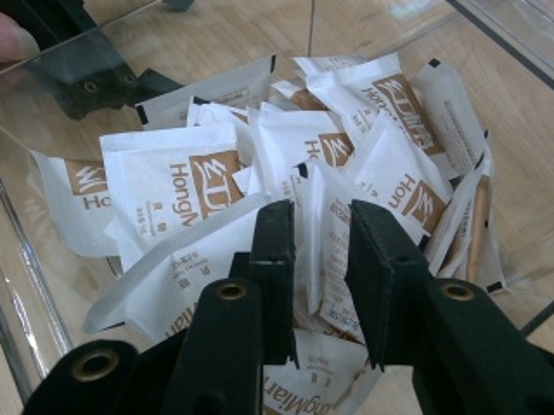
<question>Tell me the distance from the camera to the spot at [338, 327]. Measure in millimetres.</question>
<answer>Depth: 116 millimeters.</answer>
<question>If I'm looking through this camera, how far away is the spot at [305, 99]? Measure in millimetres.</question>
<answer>I'd estimate 171 millimeters.</answer>
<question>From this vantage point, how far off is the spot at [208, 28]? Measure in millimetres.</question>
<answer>Estimated at 263 millimeters.</answer>
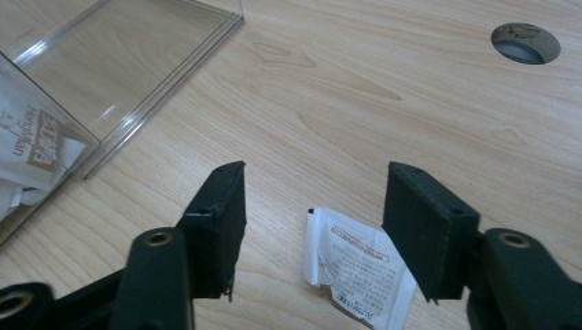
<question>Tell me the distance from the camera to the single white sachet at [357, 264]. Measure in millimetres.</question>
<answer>Depth: 157 millimeters.</answer>
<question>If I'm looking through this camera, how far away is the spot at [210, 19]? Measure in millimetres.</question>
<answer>I'd estimate 276 millimeters.</answer>
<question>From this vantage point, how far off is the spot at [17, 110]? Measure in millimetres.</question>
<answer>Estimated at 172 millimeters.</answer>
